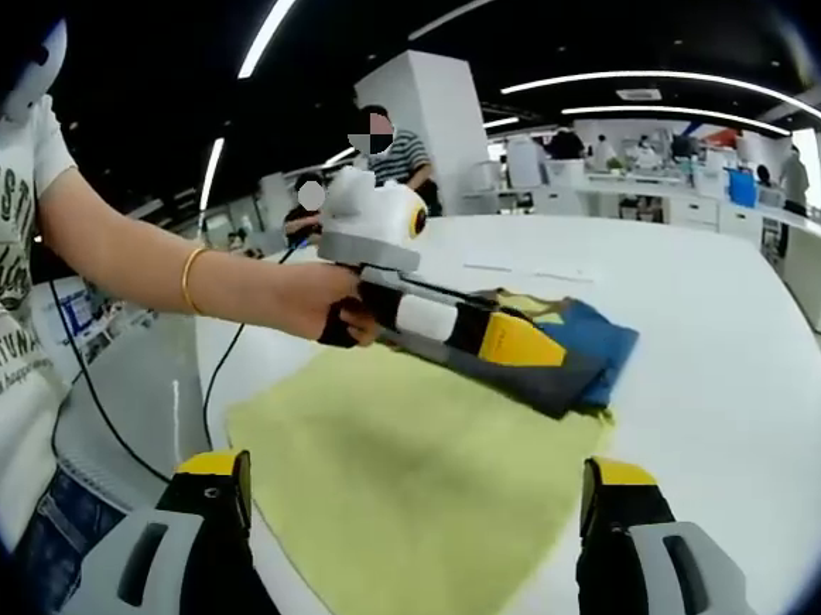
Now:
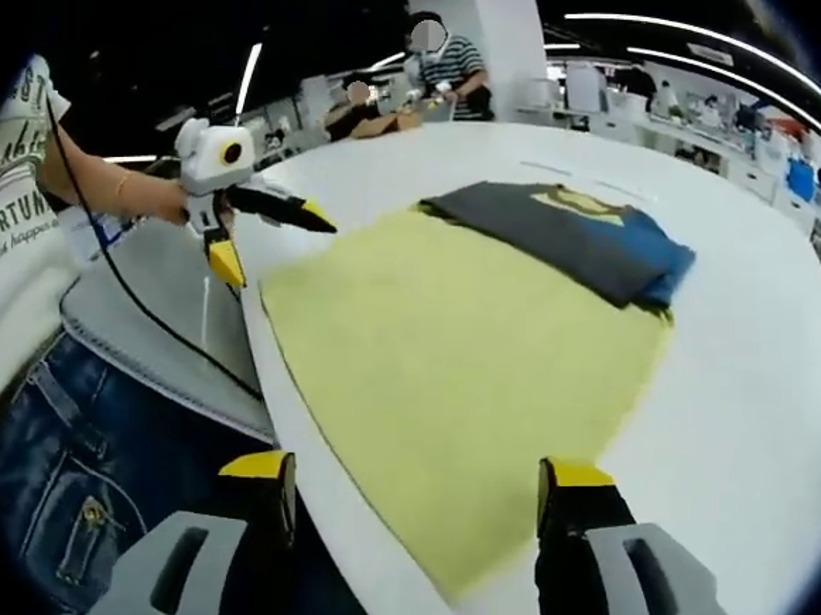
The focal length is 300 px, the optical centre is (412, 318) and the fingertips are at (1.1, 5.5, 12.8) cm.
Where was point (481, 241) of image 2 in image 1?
[421, 365]
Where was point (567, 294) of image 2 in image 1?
[505, 414]
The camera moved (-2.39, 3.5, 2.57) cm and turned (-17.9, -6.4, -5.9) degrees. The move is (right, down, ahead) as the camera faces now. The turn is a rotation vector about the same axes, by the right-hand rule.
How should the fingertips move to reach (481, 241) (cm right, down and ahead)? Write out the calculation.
In image 1: (421, 365)
Lens distortion: too large to triangulate
Estimated depth ≈ 29.8 cm
Right of the camera ≈ 7.1 cm
Down from the camera ≈ -8.0 cm
Offset = (right, down, depth) - fingertips = (7.1, -8.0, 29.8) - (1.1, 5.5, 12.8) = (6.0, -13.5, 17.0) cm
Between the fingers? no
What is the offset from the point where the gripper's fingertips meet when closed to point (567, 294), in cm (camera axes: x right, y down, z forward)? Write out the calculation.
In image 1: (505, 414)
Lens distortion: too large to triangulate
Estimated depth ≈ 21.5 cm
Right of the camera ≈ 12.2 cm
Down from the camera ≈ -1.9 cm
Offset = (right, down, depth) - fingertips = (12.2, -1.9, 21.5) - (1.1, 5.5, 12.8) = (11.1, -7.4, 8.7) cm
Between the fingers? no
